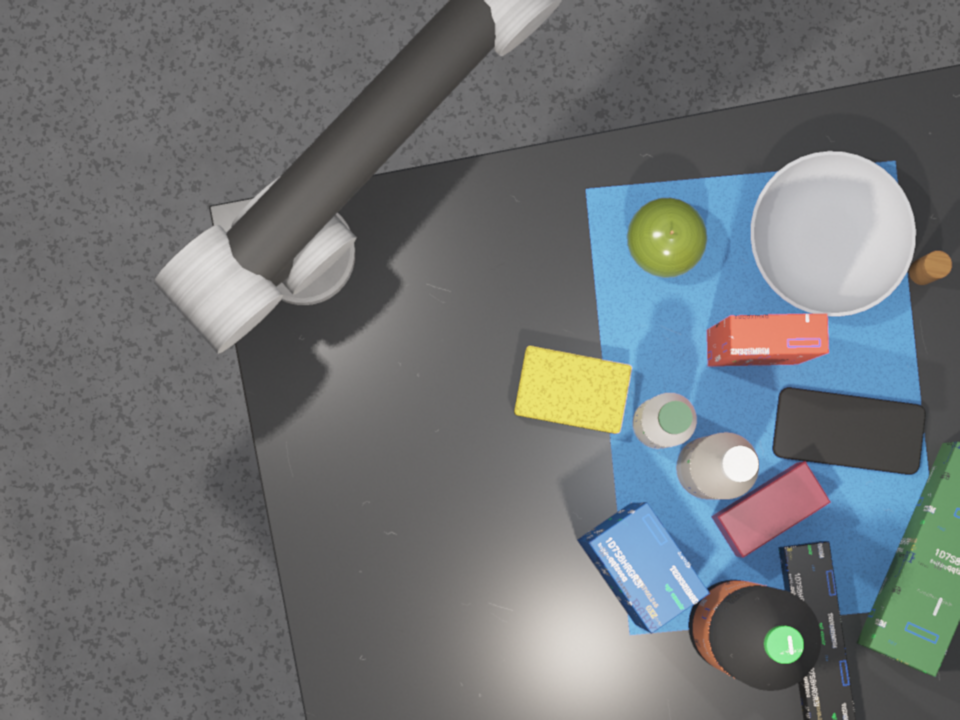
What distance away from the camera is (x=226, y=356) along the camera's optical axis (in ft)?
9.392

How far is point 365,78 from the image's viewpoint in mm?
2889

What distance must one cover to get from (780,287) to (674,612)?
0.351m

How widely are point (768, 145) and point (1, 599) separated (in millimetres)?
1155

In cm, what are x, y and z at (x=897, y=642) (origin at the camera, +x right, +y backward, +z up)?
(38.9, -216.6, -26.3)

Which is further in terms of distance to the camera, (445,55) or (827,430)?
(827,430)

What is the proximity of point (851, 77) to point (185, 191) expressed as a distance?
842 mm

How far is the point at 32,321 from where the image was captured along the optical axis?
2.859m

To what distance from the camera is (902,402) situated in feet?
7.342

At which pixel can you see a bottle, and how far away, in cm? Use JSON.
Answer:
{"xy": [664, 421], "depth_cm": 208.1}

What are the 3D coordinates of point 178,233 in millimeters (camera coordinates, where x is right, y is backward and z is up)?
(-373, -2870, 156)

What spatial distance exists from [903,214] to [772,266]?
13.4 cm

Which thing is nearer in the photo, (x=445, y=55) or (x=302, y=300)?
(x=445, y=55)

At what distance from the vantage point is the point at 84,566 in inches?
111.88

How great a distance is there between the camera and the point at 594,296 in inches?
88.40

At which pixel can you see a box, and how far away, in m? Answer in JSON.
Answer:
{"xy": [923, 576], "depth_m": 2.170}

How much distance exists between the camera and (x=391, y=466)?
2.230m

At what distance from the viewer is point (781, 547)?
2.212m

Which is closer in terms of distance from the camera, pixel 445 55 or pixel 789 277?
pixel 445 55
